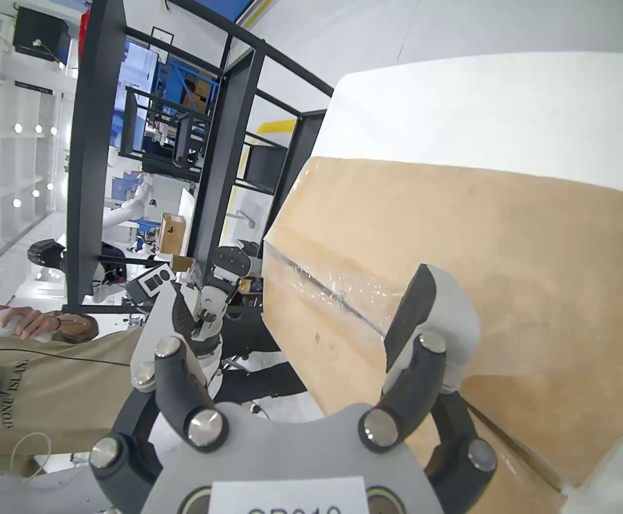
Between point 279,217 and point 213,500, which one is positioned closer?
point 213,500

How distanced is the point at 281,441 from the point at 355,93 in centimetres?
57.1

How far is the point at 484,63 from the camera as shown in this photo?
273 mm

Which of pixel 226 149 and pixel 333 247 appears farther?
pixel 226 149

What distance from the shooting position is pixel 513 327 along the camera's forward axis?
0.377ft

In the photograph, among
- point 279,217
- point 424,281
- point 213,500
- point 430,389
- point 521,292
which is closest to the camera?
point 213,500

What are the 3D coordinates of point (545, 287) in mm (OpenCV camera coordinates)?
(114, 17, 106)

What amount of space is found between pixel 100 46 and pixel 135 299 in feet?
1.74

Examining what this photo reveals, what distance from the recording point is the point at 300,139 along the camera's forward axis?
0.99 metres

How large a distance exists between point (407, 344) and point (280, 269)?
9.50 inches

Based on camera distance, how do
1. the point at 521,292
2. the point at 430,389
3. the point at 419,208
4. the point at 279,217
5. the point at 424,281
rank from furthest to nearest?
the point at 279,217 > the point at 419,208 > the point at 521,292 > the point at 424,281 > the point at 430,389

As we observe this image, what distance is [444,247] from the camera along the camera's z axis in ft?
0.48

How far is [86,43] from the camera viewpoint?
404 millimetres

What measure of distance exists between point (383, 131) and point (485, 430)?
1.371 ft

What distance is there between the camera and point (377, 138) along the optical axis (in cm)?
41.0

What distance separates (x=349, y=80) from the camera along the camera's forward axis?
0.49 m

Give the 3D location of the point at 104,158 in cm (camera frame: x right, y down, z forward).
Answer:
(-61.7, -28.8, 68.3)

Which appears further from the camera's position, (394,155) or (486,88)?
(394,155)

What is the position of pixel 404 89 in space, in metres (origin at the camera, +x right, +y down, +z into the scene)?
(0.159, -0.269, 0.373)

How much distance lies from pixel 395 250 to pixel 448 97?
0.932 feet

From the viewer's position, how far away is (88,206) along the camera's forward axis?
0.58 metres

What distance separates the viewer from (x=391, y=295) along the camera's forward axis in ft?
0.56

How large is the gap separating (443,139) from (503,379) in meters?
0.31
